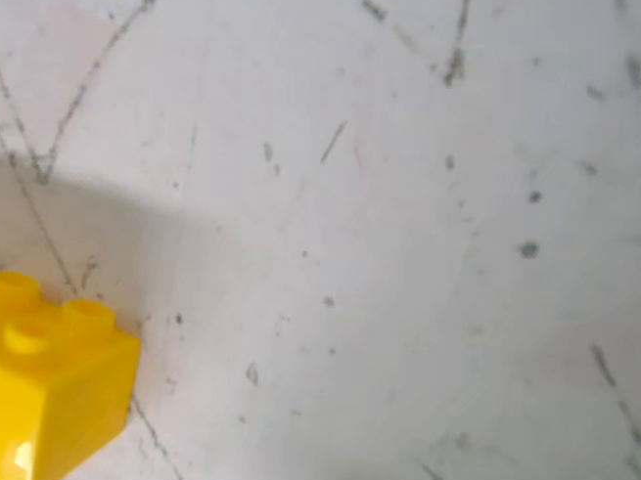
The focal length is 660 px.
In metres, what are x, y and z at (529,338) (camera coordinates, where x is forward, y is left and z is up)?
(0.106, -0.031, -0.015)

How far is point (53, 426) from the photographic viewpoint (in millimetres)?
93

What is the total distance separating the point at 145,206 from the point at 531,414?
0.234 ft

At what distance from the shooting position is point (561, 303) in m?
0.105

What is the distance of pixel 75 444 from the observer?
101mm

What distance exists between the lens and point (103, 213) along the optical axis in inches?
4.65

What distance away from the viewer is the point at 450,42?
0.105 meters

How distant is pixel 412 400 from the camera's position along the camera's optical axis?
11.0 cm

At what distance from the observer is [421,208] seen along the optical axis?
0.107 meters

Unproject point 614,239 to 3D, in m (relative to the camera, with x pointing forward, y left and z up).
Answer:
(0.103, -0.040, -0.001)

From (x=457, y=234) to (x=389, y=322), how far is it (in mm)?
16

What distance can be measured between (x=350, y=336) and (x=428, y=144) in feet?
0.098

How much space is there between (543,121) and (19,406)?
84 mm

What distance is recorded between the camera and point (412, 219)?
10.8cm

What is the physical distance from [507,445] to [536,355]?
0.047ft

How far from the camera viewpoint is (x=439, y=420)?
0.109m

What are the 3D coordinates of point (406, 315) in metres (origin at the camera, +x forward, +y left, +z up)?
(0.109, -0.013, -0.012)
